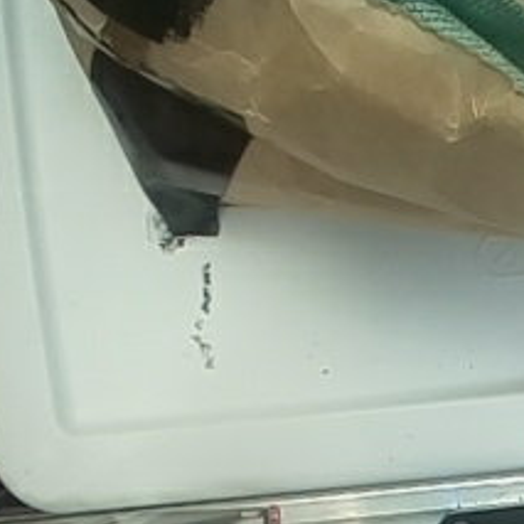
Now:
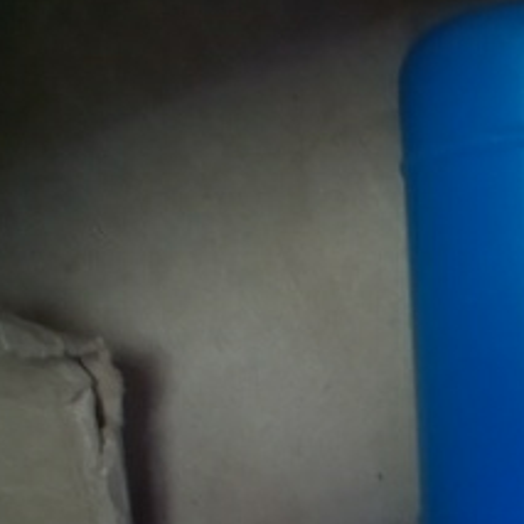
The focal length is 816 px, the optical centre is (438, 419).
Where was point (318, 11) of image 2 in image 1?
out of view
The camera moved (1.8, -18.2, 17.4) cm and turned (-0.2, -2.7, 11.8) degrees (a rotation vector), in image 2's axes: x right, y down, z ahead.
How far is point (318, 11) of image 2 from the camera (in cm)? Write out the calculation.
In image 1: out of view, so can't triangulate
Estimated depth ≈ 10.5 cm
